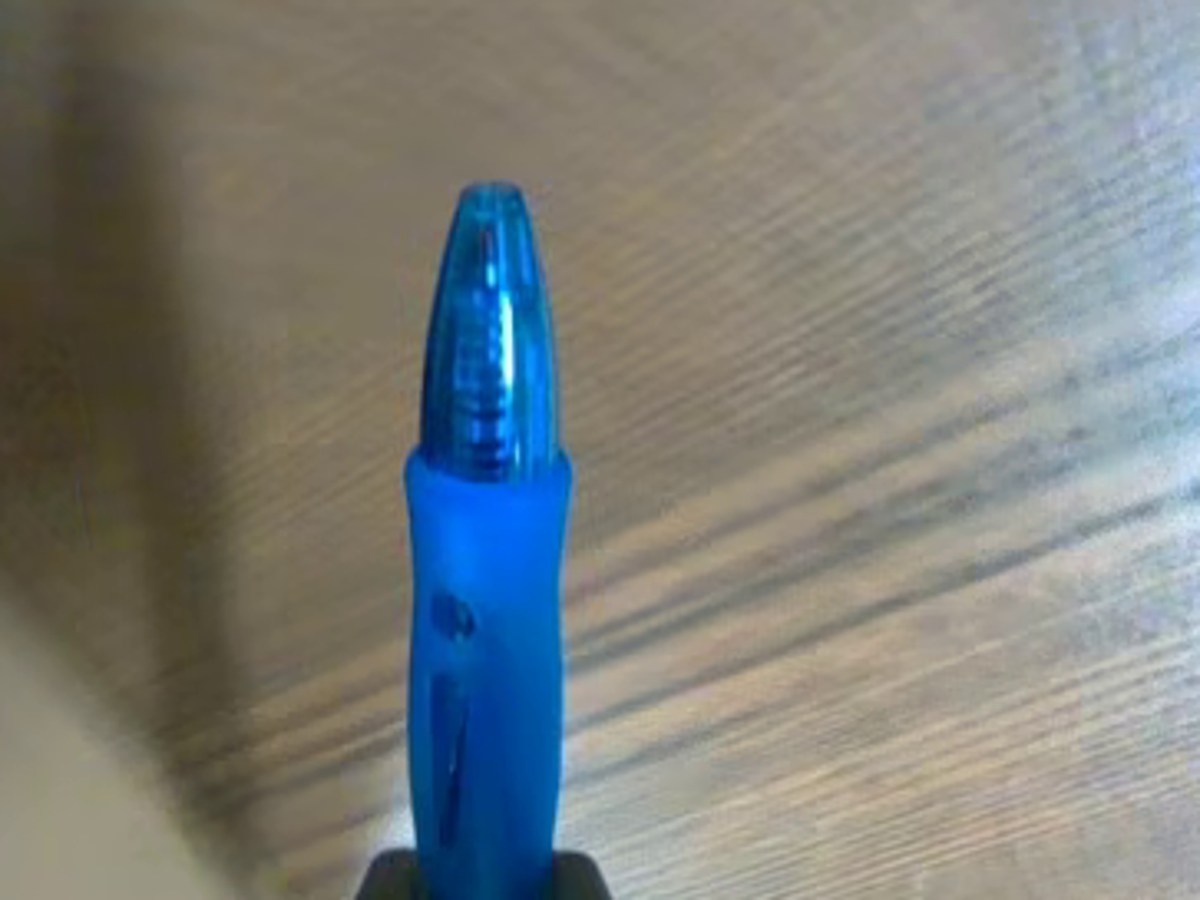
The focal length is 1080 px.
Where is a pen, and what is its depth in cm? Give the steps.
Position in the image: (487, 471)
Edge pixels: (411, 645), (560, 645)
Apparent size = 560 − 411 = 149 px
True size ≈ 1.1 cm
Depth = focal length × true size / apparent size = 1080 × 1.1 / 149 = 8.0 cm
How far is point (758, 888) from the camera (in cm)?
17.5
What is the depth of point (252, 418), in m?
0.159
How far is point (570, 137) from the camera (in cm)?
13.2
